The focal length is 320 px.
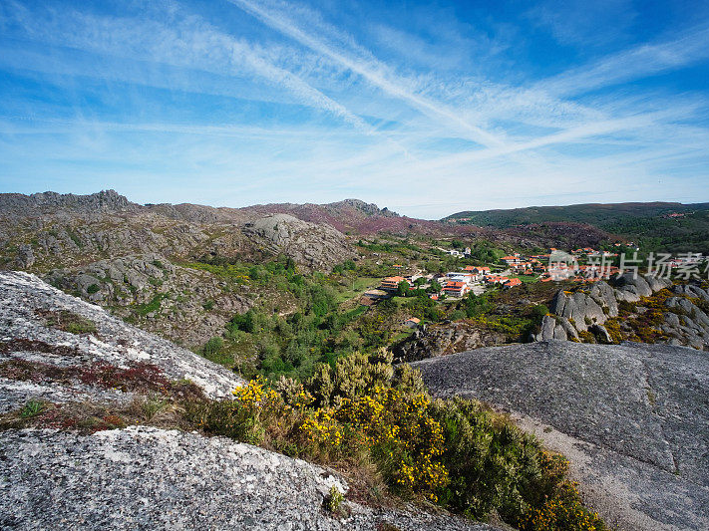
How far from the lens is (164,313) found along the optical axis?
153 feet

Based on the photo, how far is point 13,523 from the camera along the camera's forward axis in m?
3.94

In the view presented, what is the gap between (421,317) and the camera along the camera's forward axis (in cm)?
6284

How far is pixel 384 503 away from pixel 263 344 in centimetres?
4355

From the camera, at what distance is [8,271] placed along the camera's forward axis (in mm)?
12909

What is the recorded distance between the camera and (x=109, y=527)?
4.29 m

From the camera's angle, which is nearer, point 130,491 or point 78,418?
point 130,491

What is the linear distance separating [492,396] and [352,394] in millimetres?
10316

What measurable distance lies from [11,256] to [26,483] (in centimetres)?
7356

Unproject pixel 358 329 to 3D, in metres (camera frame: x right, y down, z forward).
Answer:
(0.90, 11.78, 58.50)

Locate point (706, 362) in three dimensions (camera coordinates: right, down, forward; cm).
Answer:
(2414, 670, 2078)

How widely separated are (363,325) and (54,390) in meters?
54.2

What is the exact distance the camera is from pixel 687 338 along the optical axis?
87.9 feet

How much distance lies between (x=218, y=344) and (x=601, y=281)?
163 ft

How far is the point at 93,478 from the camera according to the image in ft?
16.0

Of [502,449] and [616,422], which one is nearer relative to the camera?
[502,449]

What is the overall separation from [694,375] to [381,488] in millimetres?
22877

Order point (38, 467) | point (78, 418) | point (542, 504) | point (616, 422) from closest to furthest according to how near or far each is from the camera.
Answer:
point (38, 467) < point (78, 418) < point (542, 504) < point (616, 422)

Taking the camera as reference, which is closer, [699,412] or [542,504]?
[542,504]

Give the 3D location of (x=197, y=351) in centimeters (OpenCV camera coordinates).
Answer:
(-1993, 1114, 4244)

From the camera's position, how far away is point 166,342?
1258cm

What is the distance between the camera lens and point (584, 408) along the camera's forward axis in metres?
15.9

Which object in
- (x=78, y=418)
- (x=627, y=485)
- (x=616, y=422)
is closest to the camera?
(x=78, y=418)
